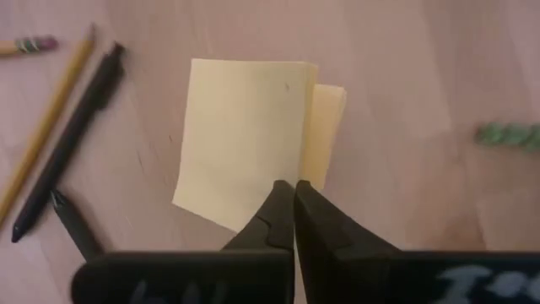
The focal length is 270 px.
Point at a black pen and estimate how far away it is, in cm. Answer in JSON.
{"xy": [107, 76], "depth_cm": 16.8}
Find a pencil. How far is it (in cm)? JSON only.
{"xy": [85, 47], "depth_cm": 16.9}
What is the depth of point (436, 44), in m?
0.168
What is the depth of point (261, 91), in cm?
11.5
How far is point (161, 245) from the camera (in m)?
0.181
